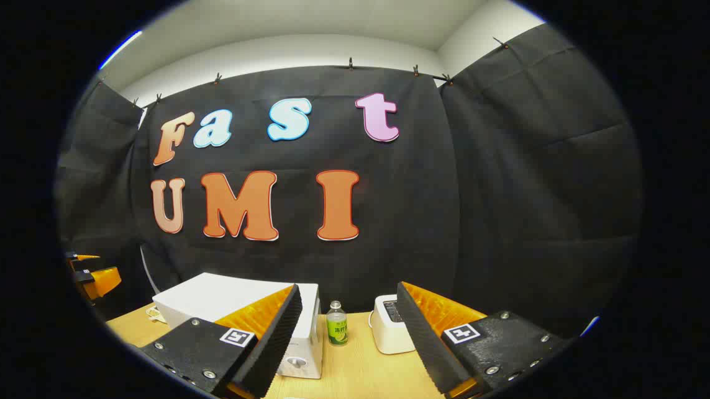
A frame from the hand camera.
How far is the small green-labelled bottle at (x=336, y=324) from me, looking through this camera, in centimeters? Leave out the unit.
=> 44.8
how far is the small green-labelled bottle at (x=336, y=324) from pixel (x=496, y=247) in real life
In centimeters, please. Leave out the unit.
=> 66.7
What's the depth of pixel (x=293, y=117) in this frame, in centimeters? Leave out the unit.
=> 76.0
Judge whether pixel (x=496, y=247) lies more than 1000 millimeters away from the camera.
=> No.
